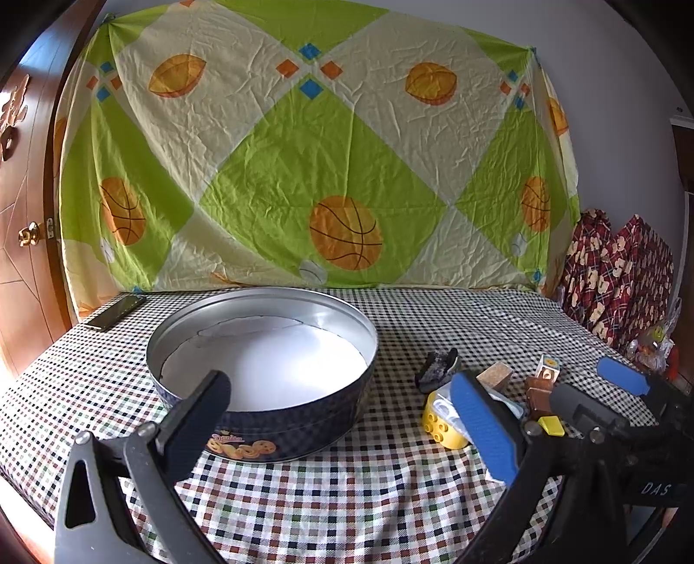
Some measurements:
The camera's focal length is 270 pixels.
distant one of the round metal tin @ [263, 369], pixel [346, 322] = pixel [346, 322]
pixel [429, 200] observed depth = 53.9 cm
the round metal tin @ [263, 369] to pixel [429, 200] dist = 48.0 cm
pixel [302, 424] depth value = 19.1 cm
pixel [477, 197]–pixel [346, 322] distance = 46.0 cm
